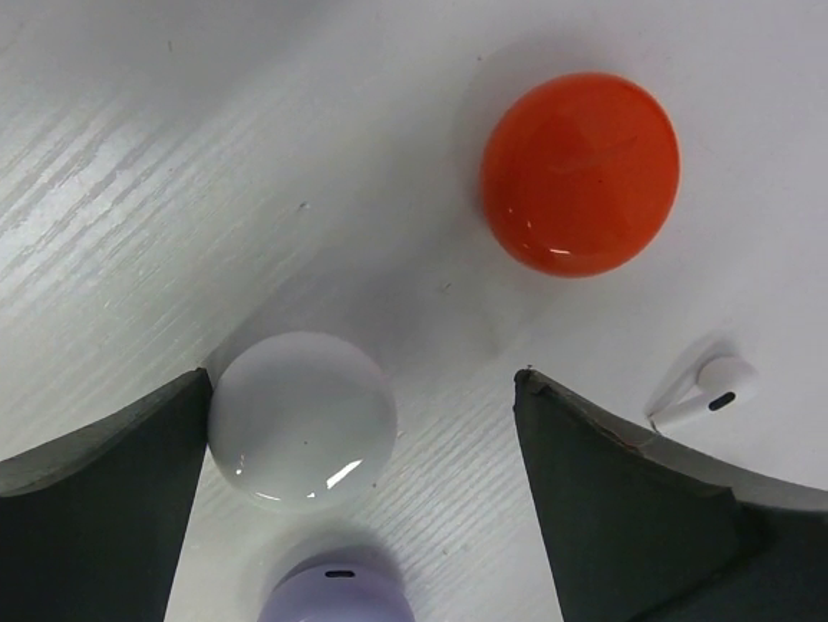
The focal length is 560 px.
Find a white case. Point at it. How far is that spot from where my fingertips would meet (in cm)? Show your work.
Where the fingertips would meet: pixel (361, 381), depth ≈ 14.9 cm
White case: pixel (302, 420), depth ≈ 14.4 cm
Ahead = object depth − fingertip depth = 14.4 − 14.9 = -0.5 cm
Right of the fingertips ≈ -1.5 cm
Down from the fingertips ≈ 0.9 cm
Total distance = √(ahead² + right² + down²) = √((-0.5)² + (-1.5)² + 0.9²) = 1.8 cm
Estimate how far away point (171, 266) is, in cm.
14.3
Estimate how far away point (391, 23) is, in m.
0.134
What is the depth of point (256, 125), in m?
0.137
